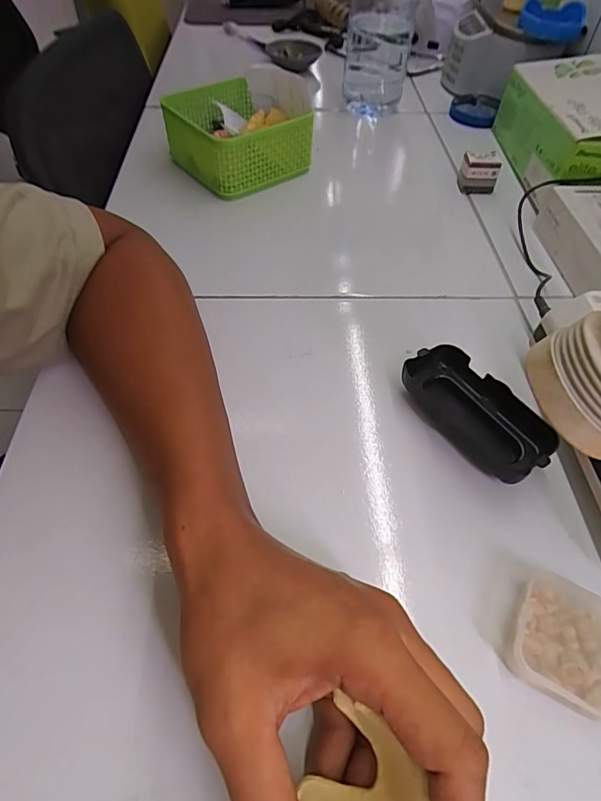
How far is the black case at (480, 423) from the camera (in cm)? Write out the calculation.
Edges: (417, 351), (544, 467)
Real size ~ 12.2 cm
Size in the image = sqrt((544 - 417)**2 + (467 - 351)**2) = 172 px
Focal length ~ 460 px
Depth = focal length * real size / size in the image = 460 * 12.2 / 172 = 32.6 cm
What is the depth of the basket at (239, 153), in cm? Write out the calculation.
Edges: (166, 137), (312, 137)
Real size ~ 16.6 cm
Size in the image = 312 - 166 = 146 px
Depth = focal length * real size / size in the image = 460 * 16.6 / 146 = 52.3 cm
